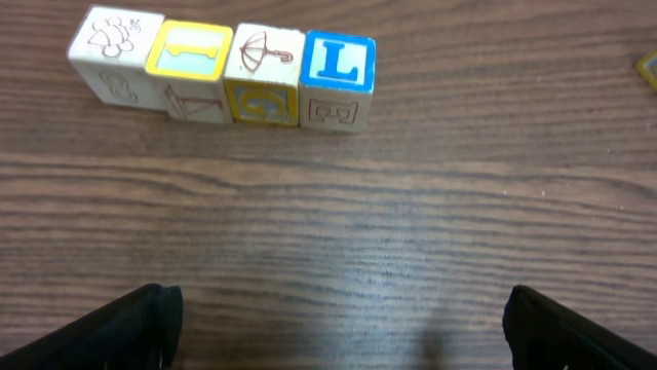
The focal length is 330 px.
**Question:** For my lab report, what is the width of the umbrella cube at <263, 65>?
A. 0.5 in
B. 2.2 in
C. 0.3 in
D. 1.1 in
**Answer:** D.

**Question:** How long is it, the umbrella cube at <263, 65>?
A. 0.8 in
B. 0.4 in
C. 1.6 in
D. 3.3 in
**Answer:** C.

**Question:** How far does the camera sit from the umbrella cube at <263, 65>?
A. 11.2 in
B. 5.2 in
C. 24.0 in
**Answer:** B.

